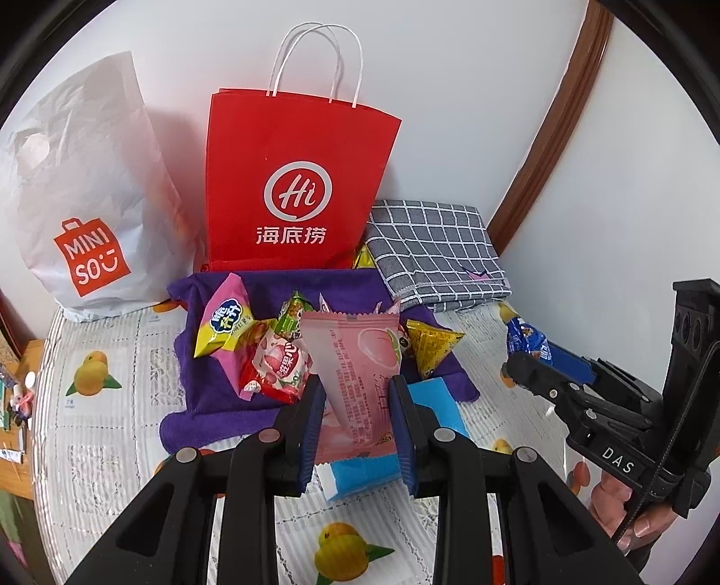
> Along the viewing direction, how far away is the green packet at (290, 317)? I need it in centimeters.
30.8cm
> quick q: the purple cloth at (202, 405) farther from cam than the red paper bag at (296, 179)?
no
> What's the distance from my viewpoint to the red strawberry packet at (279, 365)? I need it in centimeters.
26.9cm
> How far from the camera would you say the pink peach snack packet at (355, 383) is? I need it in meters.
0.115m
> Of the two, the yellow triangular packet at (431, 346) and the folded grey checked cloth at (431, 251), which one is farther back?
the folded grey checked cloth
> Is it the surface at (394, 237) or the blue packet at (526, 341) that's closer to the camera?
the blue packet at (526, 341)
